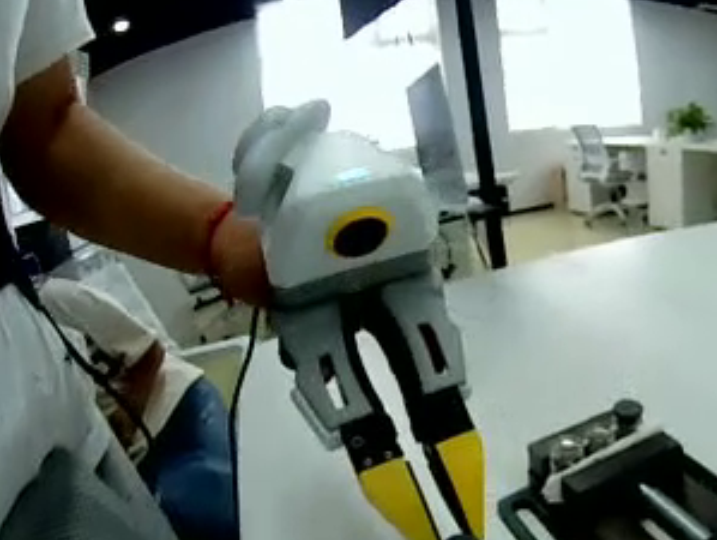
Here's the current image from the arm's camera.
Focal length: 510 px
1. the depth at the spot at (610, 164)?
The camera is 365.1 cm from the spot at (610, 164).
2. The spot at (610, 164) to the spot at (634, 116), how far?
It comes to 127.6 cm.
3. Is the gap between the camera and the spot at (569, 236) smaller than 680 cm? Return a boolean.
true
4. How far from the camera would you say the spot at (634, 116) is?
Approximately 443.1 cm.
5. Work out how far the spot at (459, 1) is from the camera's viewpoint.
Depth: 91.9 cm.
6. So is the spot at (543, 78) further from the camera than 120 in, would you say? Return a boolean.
true
